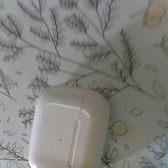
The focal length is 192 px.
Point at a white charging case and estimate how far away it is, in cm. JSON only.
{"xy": [69, 136], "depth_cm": 10.4}
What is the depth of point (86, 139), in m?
0.10
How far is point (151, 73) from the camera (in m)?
0.11
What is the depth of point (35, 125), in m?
0.12
